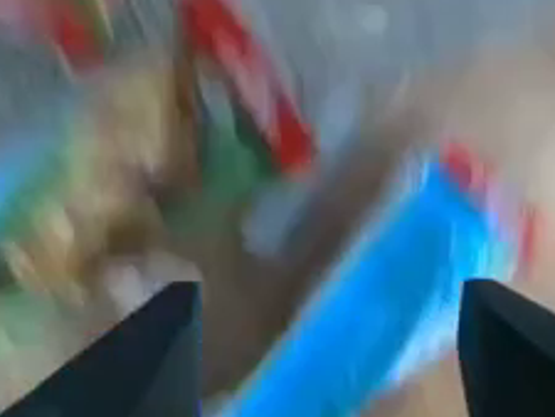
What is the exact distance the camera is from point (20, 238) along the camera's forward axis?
0.150m

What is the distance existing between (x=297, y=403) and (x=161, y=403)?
0.294 feet

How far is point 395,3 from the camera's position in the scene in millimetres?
180

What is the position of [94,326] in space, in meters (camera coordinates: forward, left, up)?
(0.170, 0.039, -0.025)

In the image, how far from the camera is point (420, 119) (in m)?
0.187

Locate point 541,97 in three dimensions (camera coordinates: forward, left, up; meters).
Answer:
(0.195, -0.064, 0.027)

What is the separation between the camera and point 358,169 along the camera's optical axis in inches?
7.32

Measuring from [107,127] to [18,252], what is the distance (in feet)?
0.096

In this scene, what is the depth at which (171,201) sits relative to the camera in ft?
0.534

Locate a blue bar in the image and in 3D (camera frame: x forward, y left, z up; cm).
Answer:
[353,344], at (16.7, -1.6, -2.8)

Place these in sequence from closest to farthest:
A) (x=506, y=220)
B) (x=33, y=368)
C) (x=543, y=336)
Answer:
(x=543, y=336), (x=33, y=368), (x=506, y=220)

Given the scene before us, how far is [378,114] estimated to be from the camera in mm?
184

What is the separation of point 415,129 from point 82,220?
0.264ft

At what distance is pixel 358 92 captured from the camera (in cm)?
18.2

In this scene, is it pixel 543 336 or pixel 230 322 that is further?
pixel 230 322

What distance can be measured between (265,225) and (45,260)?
0.050m

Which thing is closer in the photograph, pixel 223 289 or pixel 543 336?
pixel 543 336

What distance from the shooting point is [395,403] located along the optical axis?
0.664 feet
